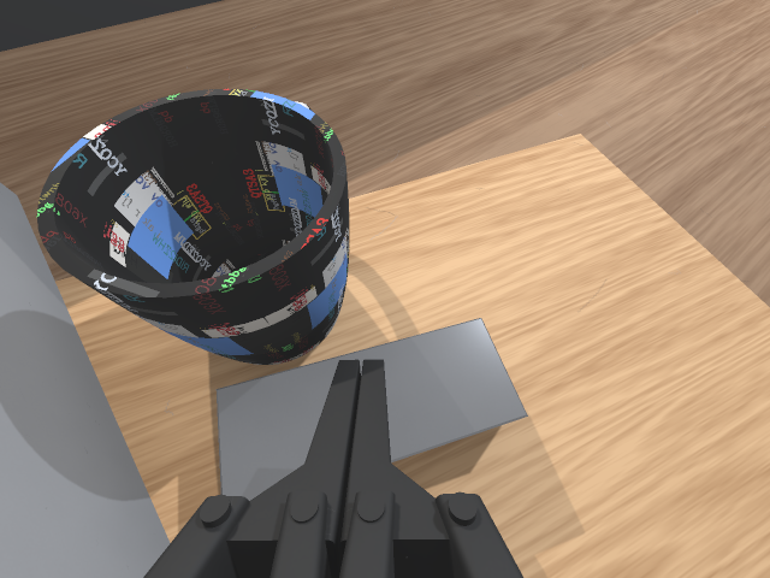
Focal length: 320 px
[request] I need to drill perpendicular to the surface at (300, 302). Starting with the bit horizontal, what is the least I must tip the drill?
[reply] Roughly 2°
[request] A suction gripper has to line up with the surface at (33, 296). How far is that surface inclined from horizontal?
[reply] Roughly 90°
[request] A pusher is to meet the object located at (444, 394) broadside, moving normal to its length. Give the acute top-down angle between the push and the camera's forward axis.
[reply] Roughly 17°
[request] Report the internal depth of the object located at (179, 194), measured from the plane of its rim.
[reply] Roughly 3.4 in
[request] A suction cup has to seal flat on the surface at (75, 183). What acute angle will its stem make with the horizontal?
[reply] Roughly 0°
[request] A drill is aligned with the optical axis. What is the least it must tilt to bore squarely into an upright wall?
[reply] Roughly 61°
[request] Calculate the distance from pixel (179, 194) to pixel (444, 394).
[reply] Roughly 5.6 in
